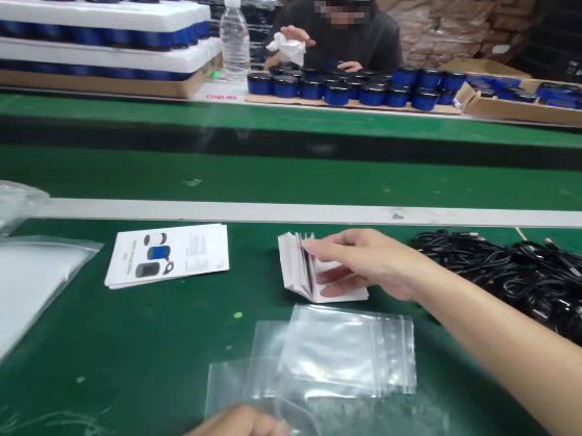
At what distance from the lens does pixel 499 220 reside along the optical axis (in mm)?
414

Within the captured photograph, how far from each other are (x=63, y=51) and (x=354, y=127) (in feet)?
1.985

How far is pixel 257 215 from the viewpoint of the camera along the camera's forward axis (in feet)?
1.358

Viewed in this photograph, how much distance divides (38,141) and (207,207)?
48.1cm

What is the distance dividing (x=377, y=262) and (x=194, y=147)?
79.6cm

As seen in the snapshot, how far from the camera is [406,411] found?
26.3 centimetres

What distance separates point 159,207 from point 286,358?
27.1 cm

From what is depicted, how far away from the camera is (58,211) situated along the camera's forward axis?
41.7cm

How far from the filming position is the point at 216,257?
14.18 inches

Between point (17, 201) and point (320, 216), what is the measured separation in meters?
0.336

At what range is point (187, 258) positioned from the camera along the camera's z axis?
35.8 cm

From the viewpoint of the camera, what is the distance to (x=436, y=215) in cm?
42.6

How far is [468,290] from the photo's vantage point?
8.96 inches

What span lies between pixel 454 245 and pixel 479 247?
0.030 m

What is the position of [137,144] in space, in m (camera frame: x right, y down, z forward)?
(-0.337, -0.221, 0.754)

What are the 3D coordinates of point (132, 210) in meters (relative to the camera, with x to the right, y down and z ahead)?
(-0.188, -0.015, 0.423)

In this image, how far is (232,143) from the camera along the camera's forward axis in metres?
1.050

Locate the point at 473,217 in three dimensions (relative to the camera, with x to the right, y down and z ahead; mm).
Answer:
(248, -1, 418)
